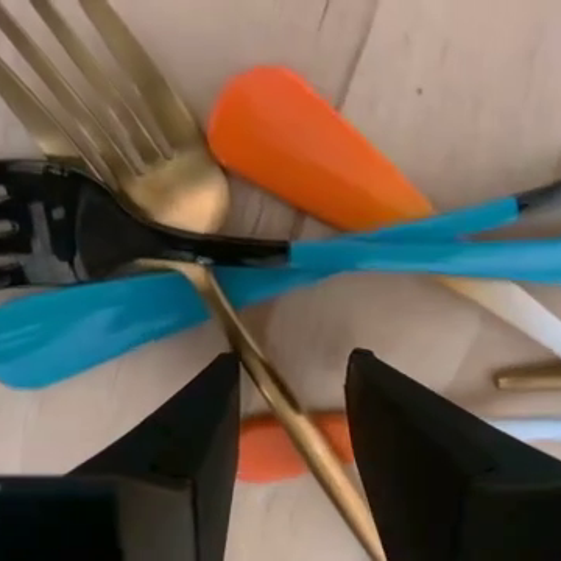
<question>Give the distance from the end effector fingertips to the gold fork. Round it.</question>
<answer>2 inches</answer>
